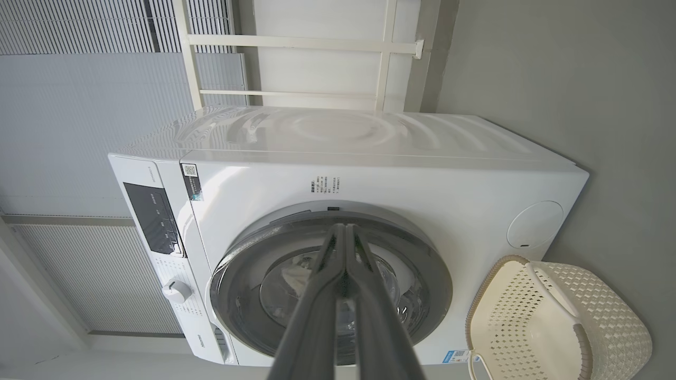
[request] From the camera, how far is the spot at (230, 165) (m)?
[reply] Around 0.392 metres
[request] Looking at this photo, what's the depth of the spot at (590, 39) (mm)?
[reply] Around 422 millimetres
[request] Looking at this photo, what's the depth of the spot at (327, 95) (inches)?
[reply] Around 43.5 inches
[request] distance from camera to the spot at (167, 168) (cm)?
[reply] Around 39.8 centimetres
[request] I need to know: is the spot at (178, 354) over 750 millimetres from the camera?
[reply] Yes
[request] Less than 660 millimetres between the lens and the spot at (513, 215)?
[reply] Yes
